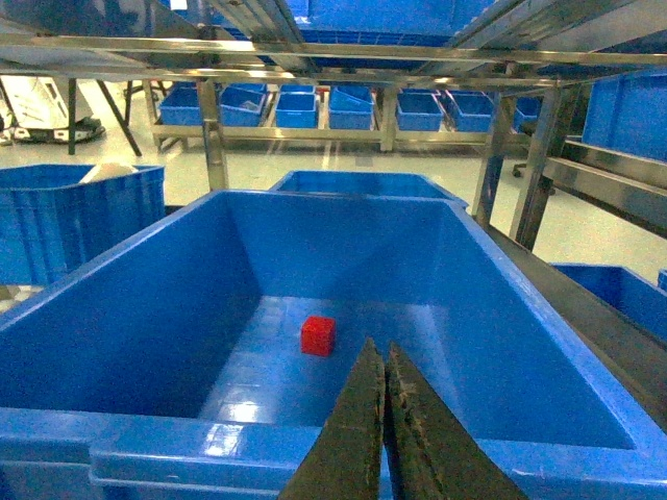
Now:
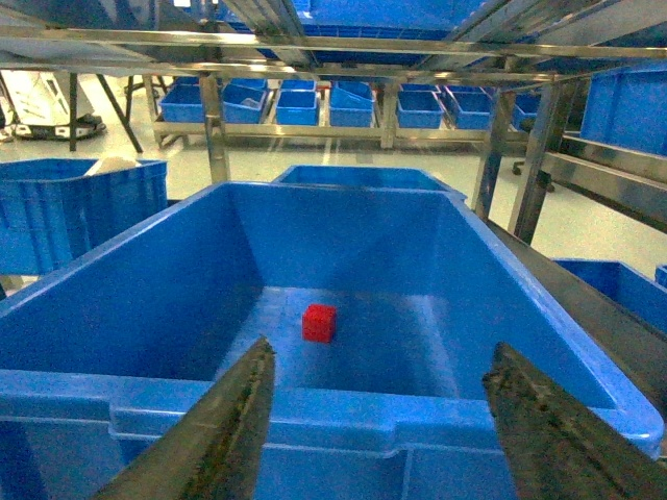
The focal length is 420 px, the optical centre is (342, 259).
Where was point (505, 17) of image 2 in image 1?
[509, 24]
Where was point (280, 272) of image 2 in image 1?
[279, 281]
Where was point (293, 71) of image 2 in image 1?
[291, 77]
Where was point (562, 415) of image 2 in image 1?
on the gripper
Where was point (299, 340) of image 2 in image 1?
[298, 353]
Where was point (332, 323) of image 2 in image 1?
[331, 336]
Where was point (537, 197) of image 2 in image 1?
[539, 202]
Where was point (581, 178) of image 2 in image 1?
[583, 184]
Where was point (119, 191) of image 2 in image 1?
[115, 198]
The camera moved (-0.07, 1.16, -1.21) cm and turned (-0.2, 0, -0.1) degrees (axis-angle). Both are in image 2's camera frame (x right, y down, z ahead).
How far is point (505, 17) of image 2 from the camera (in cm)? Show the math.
In image 1: (509, 24)
Lens distortion: small
With the camera's turn undone = (509, 24) rotated by (0.2, 0, 0.1) degrees = (510, 22)
Parallax in x = 510 - 505 = 5 px, too small to triangulate
Depth by eye ~ 36.4 cm
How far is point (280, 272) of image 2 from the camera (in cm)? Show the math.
In image 1: (279, 281)
Lens distortion: small
With the camera's turn undone = (279, 281) rotated by (0.2, 0, 0.1) degrees = (279, 279)
Parallax in y = 279 - 272 = 7 px, too small to triangulate
Depth by eye ~ 67.0 cm
